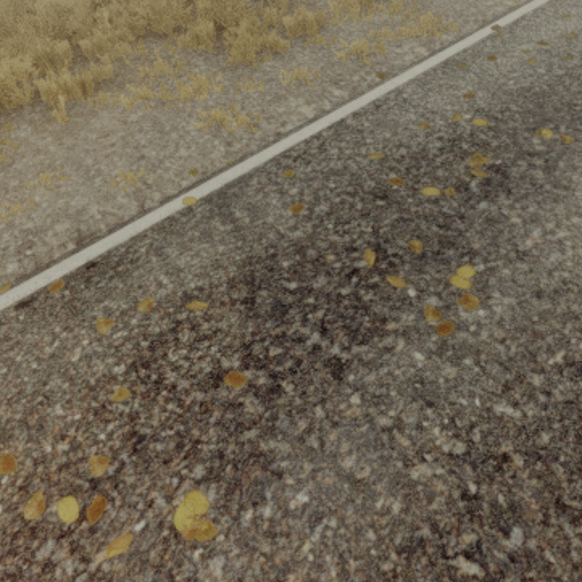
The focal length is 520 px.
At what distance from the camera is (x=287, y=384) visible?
360 cm

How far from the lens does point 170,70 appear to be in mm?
6385

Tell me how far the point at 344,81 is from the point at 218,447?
4.57m

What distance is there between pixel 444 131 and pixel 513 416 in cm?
298

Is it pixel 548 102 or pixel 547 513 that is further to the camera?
pixel 548 102

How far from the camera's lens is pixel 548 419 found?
340 centimetres

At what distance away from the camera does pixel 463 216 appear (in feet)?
14.5

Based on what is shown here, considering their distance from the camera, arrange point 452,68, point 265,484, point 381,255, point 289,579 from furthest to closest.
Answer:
point 452,68
point 381,255
point 265,484
point 289,579

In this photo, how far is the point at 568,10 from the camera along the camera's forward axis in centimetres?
663

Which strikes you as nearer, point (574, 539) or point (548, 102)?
point (574, 539)

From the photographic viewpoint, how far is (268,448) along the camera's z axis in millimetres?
3358

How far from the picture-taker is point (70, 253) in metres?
4.50

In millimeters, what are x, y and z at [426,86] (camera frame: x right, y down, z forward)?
(1568, -2378, 5696)

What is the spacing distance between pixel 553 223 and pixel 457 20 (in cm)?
420

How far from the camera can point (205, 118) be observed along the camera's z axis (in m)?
5.76

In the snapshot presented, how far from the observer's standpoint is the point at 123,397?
3586 millimetres

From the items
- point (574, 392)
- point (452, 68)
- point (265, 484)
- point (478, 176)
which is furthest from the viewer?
point (452, 68)

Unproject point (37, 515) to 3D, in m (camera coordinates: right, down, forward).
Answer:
(-1.45, 1.25, 3.17)

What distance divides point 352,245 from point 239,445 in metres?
1.81

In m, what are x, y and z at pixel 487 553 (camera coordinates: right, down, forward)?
(1.04, 1.36, 3.01)

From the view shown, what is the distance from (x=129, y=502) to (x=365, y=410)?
151cm

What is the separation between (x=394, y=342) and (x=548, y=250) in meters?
1.56

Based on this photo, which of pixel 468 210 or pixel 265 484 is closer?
pixel 265 484
